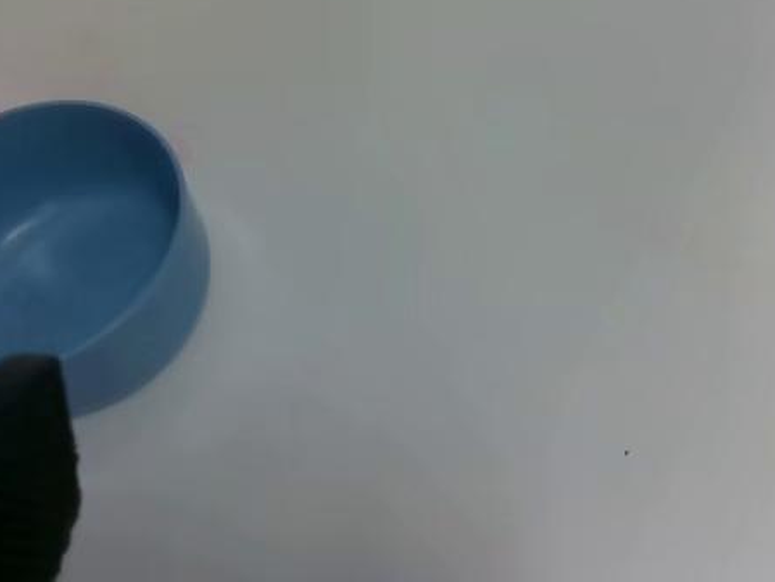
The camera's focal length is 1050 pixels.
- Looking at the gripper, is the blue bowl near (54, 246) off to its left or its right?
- left
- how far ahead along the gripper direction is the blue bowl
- 11.3 inches
